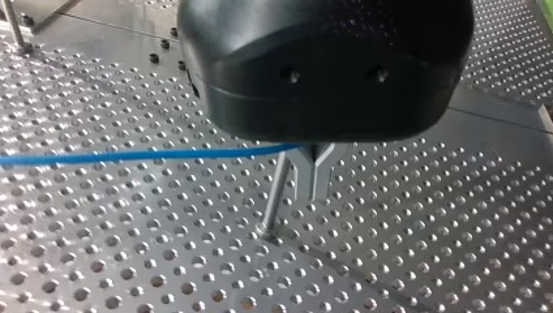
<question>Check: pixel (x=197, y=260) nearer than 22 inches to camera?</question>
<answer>yep</answer>
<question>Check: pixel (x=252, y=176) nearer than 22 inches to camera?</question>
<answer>yep</answer>
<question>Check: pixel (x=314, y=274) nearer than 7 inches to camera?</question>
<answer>nope</answer>
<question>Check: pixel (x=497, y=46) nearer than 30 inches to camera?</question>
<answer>yep</answer>
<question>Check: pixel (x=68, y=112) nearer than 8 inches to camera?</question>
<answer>nope</answer>
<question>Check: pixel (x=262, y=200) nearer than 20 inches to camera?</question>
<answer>yep</answer>
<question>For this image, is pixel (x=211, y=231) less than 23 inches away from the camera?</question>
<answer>yep</answer>
